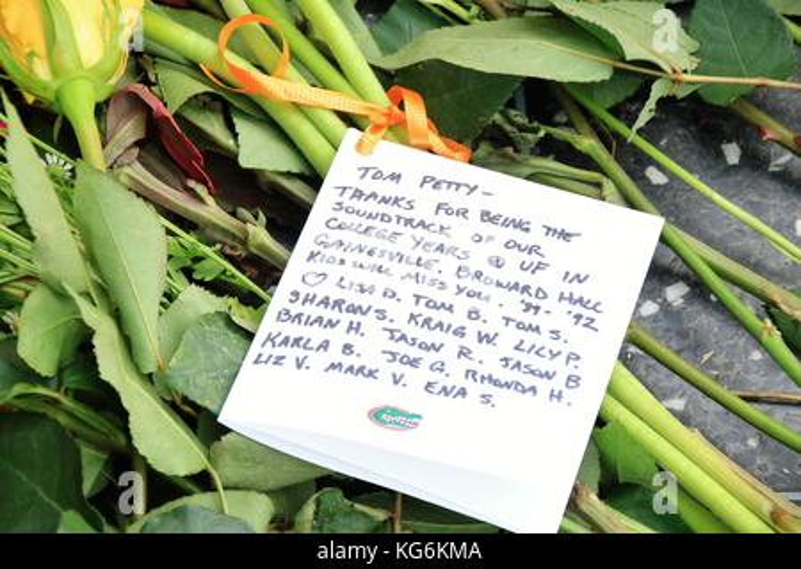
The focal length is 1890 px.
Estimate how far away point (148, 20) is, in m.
0.596
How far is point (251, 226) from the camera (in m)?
0.579
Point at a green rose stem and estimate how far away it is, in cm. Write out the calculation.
Position in the image: (218, 66)
Edge pixels: (145, 9), (331, 157)
Size in pixels = √((331 - 145)² + (157 - 9)²) = 238 px
True size ≈ 7.5 cm
Depth = focal length × true size / size in pixels = 1890 × 7.5 / 238 = 59.6 cm
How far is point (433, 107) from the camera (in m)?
0.608
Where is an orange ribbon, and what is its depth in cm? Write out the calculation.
Position in the image: (340, 100)
Edge pixels: (219, 50), (469, 153)
Size in pixels = √((469 - 219)² + (153 - 50)²) = 270 px
True size ≈ 8.4 cm
Depth = focal length × true size / size in pixels = 1890 × 8.4 / 270 = 58.8 cm
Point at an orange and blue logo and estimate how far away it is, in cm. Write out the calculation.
Position in the image: (394, 418)
Edge pixels: (367, 413), (419, 422)
Size in pixels = √((419 - 367)² + (422 - 413)²) = 53 px
True size ≈ 1.5 cm
Depth = focal length × true size / size in pixels = 1890 × 1.5 / 53 = 53.5 cm
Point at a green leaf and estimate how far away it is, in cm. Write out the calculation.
Position in the image: (513, 50)
Edge pixels: (381, 57), (616, 57)
Size in pixels = 616 - 381 = 235 px
True size ≈ 7.5 cm
Depth = focal length × true size / size in pixels = 1890 × 7.5 / 235 = 60.3 cm
